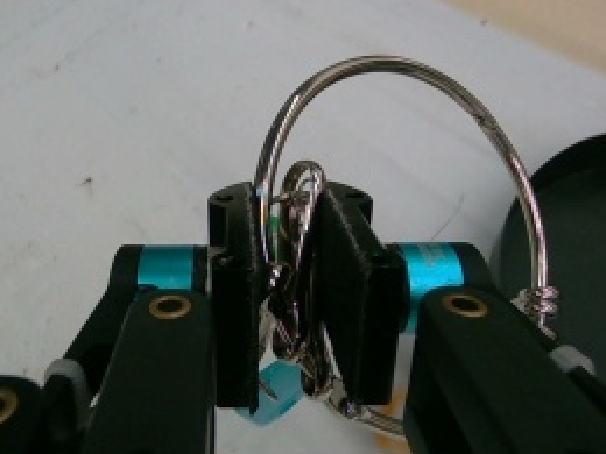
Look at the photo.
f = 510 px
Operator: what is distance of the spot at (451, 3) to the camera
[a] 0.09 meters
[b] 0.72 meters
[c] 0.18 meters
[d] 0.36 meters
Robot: d
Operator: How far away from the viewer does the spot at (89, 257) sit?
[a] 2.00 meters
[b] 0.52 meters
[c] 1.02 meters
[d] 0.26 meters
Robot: d
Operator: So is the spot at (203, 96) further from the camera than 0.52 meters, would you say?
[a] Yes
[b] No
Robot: b
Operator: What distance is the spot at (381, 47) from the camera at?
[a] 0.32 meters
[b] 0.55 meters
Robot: a
